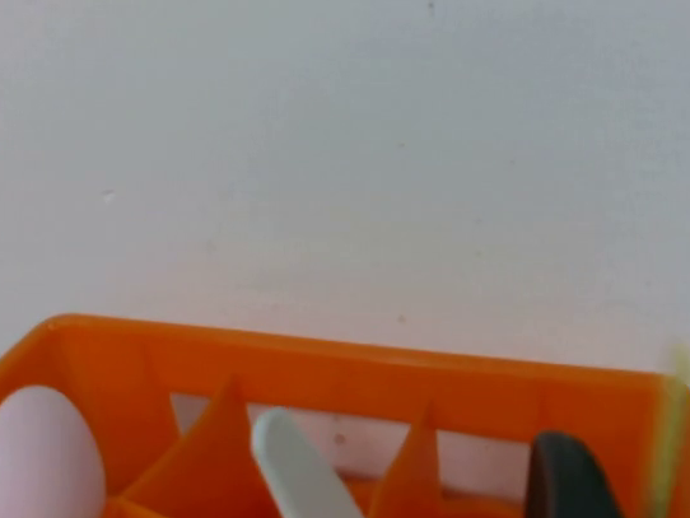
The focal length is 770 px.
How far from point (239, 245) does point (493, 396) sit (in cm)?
10.0

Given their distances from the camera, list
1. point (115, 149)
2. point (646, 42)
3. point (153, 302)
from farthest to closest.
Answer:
point (153, 302) → point (115, 149) → point (646, 42)

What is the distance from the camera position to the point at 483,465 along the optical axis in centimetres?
26.2

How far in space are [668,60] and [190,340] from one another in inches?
6.28

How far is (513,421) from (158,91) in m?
0.15

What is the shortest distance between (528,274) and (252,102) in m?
0.10

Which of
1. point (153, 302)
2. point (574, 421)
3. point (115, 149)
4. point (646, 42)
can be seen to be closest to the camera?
point (646, 42)

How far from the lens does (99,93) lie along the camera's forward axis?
9.97 inches

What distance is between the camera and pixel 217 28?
0.23m

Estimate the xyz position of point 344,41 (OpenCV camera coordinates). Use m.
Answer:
(0.000, -0.062, 0.221)

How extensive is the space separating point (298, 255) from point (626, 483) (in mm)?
124

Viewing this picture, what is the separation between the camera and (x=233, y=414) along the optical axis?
248 mm

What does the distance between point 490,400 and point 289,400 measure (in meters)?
0.06

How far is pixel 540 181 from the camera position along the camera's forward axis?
22.5 cm

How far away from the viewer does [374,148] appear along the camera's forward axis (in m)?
0.23

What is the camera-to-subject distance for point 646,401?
0.712ft

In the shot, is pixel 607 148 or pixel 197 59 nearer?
pixel 607 148

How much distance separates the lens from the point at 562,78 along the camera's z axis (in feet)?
0.69

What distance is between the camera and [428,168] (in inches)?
9.14

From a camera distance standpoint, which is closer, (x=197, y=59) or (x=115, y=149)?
(x=197, y=59)

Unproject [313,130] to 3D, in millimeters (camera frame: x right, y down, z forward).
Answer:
(-10, -39, 237)

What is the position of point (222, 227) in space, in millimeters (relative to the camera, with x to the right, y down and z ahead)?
(-42, -11, 264)
